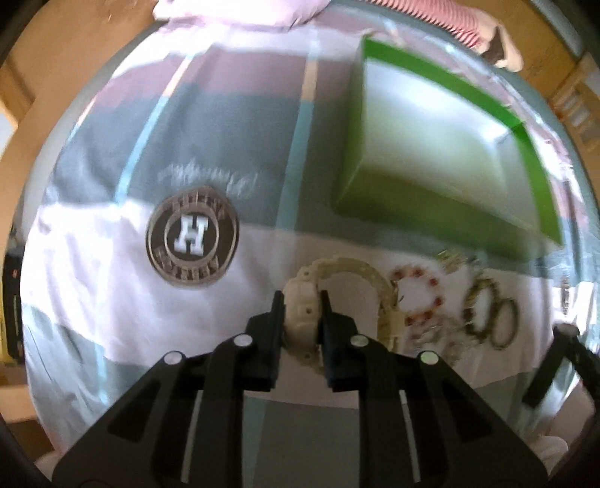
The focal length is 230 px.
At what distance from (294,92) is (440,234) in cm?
21.6

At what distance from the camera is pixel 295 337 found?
91 mm

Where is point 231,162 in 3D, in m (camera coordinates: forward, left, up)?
(0.191, 0.061, 0.068)

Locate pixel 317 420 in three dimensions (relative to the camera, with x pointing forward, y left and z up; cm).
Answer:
(13.6, -1.3, -13.9)

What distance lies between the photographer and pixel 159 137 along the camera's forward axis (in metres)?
0.19

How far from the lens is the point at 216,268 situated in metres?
0.16

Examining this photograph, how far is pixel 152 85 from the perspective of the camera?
220 millimetres

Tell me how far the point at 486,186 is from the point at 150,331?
385 millimetres

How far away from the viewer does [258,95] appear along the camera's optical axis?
0.22 metres

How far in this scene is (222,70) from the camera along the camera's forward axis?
232mm

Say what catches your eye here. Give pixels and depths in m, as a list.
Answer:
- bedspread (113, 285): 0.147 m
- white watch (350, 268): 0.126 m

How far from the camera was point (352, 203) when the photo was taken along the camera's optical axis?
0.536ft

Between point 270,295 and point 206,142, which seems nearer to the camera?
point 270,295

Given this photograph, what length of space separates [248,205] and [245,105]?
122 mm

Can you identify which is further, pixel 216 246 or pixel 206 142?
pixel 206 142

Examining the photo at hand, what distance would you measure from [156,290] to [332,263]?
13.5 centimetres

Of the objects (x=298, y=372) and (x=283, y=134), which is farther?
(x=283, y=134)

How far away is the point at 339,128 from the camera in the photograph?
21.4cm
